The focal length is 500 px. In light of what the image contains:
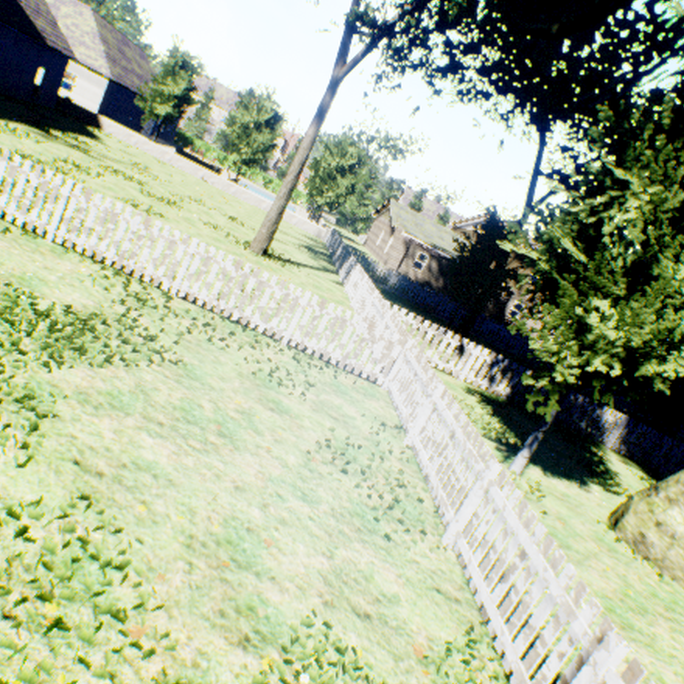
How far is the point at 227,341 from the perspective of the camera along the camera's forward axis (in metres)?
9.45

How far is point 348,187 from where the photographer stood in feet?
126

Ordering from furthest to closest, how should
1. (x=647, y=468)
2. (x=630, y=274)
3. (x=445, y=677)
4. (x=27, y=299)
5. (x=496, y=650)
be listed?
(x=647, y=468) > (x=630, y=274) > (x=27, y=299) > (x=496, y=650) > (x=445, y=677)

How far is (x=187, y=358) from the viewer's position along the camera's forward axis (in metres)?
7.97

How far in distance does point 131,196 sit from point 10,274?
441 inches

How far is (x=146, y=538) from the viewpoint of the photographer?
14.4ft

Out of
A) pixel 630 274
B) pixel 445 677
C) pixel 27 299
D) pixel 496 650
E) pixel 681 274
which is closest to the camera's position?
pixel 445 677

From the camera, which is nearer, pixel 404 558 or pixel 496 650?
pixel 496 650

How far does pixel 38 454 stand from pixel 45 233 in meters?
6.75

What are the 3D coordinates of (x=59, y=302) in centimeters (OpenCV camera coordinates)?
(-429, -63, 763)

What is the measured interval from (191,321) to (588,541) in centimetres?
825

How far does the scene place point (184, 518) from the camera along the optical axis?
478 cm

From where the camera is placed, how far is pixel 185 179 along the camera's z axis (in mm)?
31237

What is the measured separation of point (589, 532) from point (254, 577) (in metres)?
7.37

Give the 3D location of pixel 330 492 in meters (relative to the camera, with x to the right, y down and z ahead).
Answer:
(-0.15, 1.88, 6.43)

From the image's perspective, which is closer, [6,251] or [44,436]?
[44,436]

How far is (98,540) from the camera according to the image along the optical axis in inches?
164

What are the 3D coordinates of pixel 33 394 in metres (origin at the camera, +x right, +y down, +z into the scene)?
(-3.29, 0.54, 5.41)

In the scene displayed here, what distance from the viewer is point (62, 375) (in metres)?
5.97

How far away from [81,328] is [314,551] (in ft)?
14.9

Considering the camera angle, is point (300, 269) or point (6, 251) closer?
point (6, 251)

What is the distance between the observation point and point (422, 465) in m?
8.19

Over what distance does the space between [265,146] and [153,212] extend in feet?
73.2
